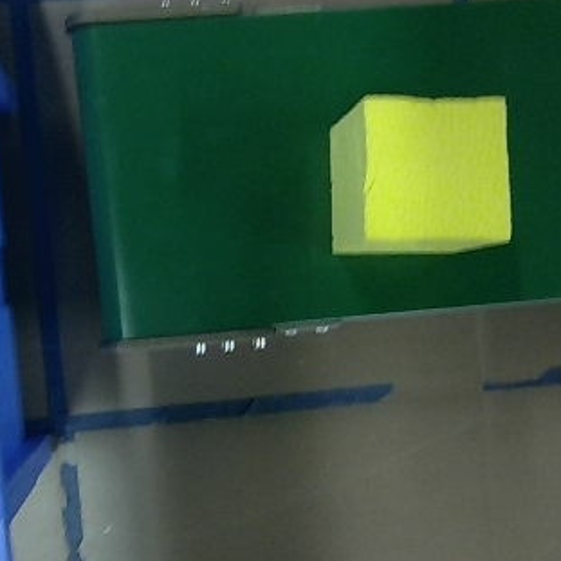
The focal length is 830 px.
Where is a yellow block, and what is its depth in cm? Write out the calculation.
Position in the image: (419, 165)
Endpoints: (332, 175), (507, 172)
Size in the image = sqrt((507 - 332)^2 + (175 - 172)^2) = 175 px
True size: about 7.7 cm
Distance from the camera = focal length * true size / size in the image = 830 * 7.7 / 175 = 36.5 cm
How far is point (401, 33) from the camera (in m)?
0.40
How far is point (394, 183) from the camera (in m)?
0.34
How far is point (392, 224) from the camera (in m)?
0.34
